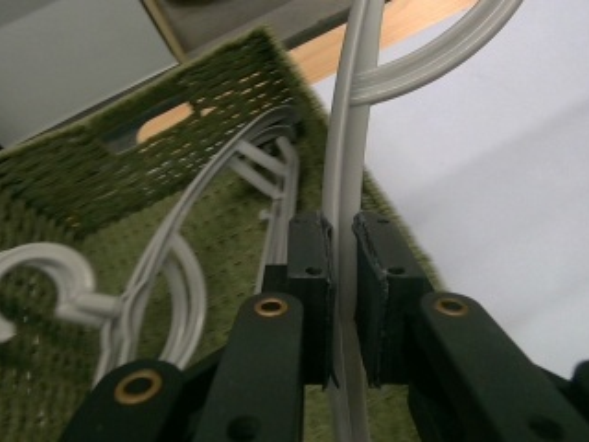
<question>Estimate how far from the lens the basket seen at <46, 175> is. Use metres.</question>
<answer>0.337 m.</answer>
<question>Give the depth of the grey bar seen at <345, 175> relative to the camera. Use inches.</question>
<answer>4.1 in.</answer>
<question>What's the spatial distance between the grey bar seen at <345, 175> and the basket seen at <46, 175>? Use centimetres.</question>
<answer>32.3 cm.</answer>
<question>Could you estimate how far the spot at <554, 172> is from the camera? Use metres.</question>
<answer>0.323 m.</answer>
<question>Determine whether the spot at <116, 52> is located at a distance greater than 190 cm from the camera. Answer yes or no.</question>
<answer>No.</answer>
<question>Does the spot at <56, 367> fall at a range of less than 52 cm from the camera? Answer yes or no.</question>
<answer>Yes.</answer>
